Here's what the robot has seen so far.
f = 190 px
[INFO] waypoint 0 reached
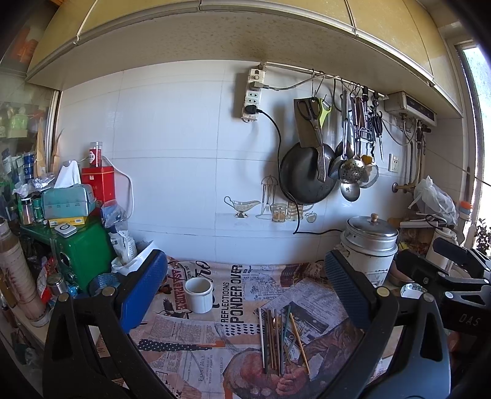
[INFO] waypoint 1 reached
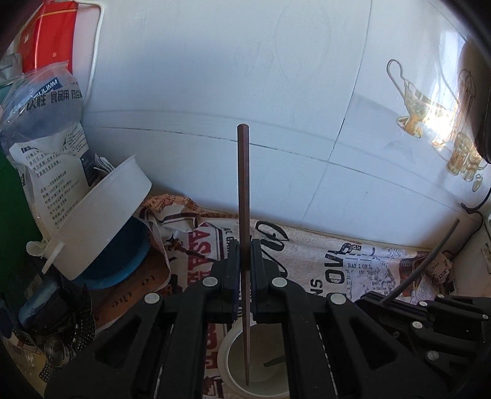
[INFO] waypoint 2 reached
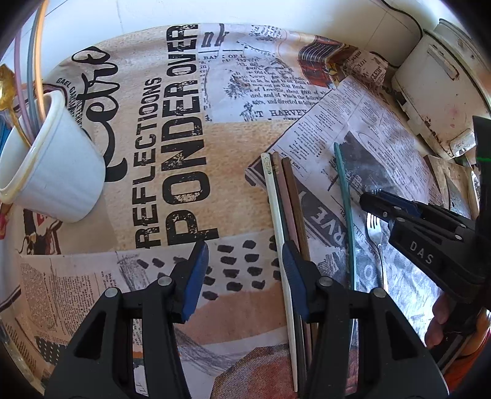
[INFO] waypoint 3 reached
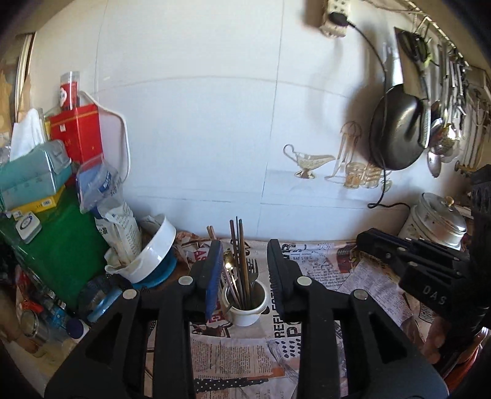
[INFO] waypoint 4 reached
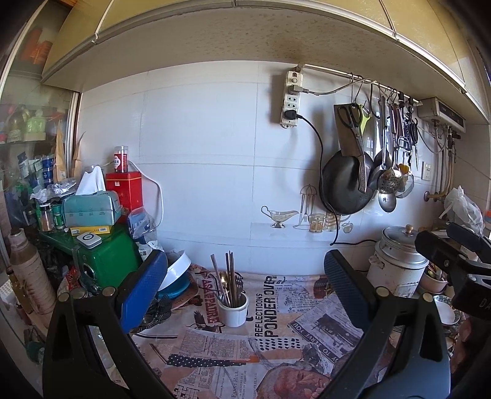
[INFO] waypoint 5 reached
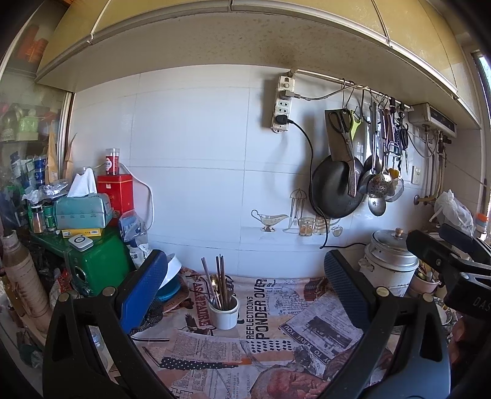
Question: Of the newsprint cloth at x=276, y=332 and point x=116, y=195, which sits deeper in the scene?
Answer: Point x=116, y=195

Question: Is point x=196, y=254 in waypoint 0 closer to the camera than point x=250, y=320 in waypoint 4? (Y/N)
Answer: N

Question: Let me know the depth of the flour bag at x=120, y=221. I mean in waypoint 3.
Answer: 305 mm

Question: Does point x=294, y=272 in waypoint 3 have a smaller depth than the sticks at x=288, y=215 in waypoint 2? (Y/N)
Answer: Y

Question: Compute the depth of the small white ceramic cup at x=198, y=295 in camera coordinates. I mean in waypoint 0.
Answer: 481 mm

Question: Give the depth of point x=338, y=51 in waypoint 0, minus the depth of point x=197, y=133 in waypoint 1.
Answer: 173 mm

